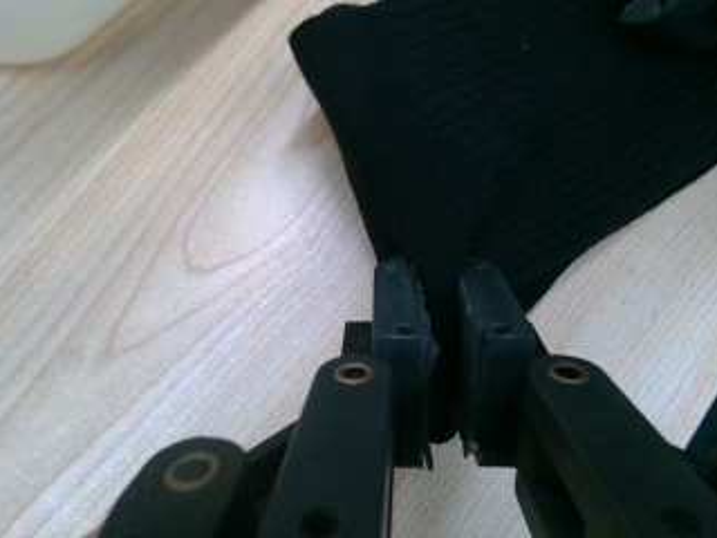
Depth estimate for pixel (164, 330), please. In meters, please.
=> 0.124 meters
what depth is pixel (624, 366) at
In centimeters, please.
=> 12.4 centimeters
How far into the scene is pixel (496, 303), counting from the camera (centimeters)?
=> 8.2 centimeters
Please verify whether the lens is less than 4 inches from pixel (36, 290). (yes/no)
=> no
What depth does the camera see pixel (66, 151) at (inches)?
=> 5.2 inches
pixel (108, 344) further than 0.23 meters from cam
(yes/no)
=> no
